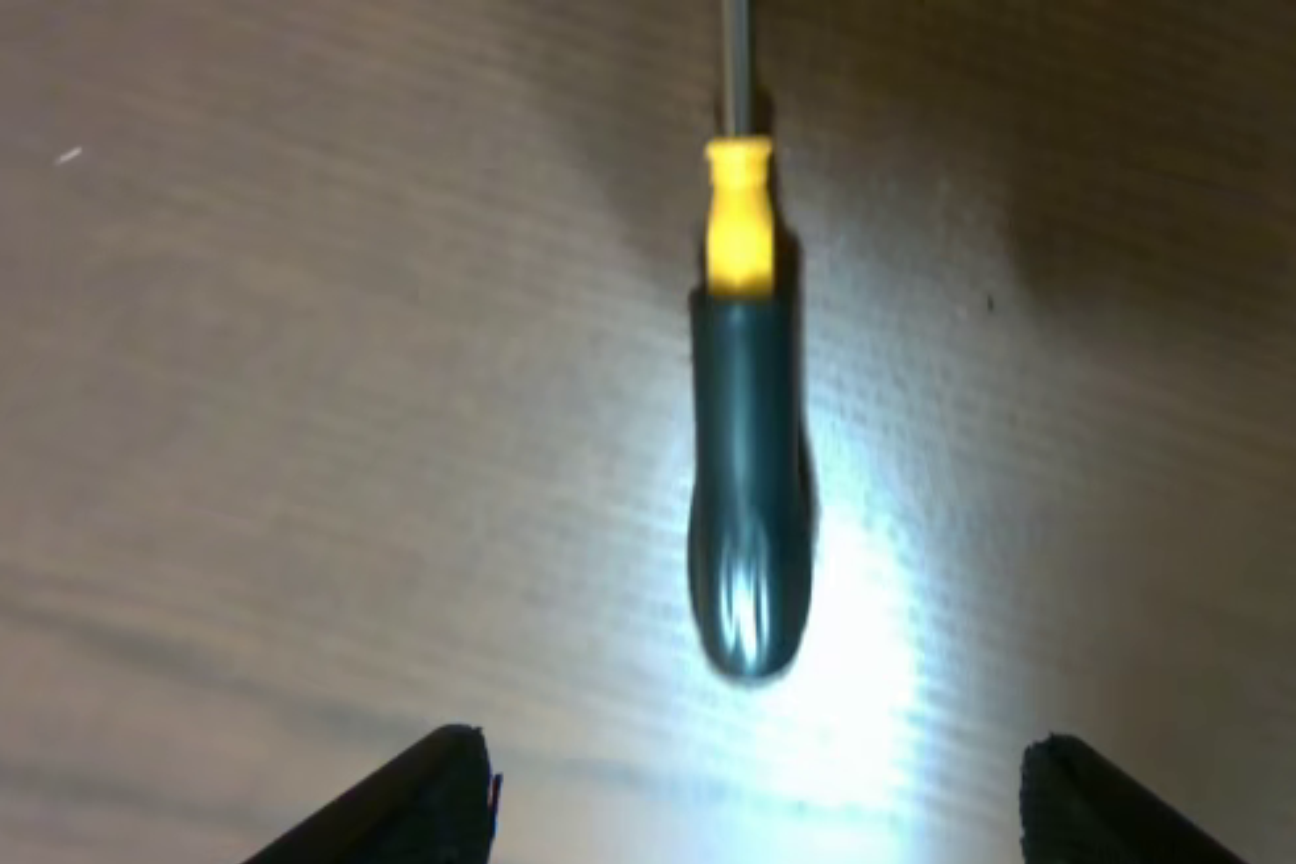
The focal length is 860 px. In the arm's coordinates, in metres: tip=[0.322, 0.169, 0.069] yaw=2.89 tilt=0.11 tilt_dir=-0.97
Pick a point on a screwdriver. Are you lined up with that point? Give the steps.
Screwdriver: pixel (752, 504)
Going straight down, the gripper lands at: (786, 519)
Offset right in the picture ≈ -0.006 m
Offset up in the picture ≈ 0.004 m
Picture right, in the arm's axes = (cos(yaw), sin(yaw)) = (cos(2.89), sin(2.89)) = (-0.969, 0.249)
Picture up, in the arm's axes = (-sin(yaw), cos(yaw)) = (-0.249, -0.969)
Move = offset right × picture right + offset up × picture up = -0.006 × (-0.969, 0.249) + 0.004 × (-0.249, -0.969) = (0.005, -0.005) m
Goal = tip + move = (0.322, 0.169) + (0.005, -0.005) = (0.327, 0.164) m
Distance to move = √(0.005² + (-0.005)²) = 0.007 m
Lined up (within 0.02 m)? 0.007 < 0.02, so yes
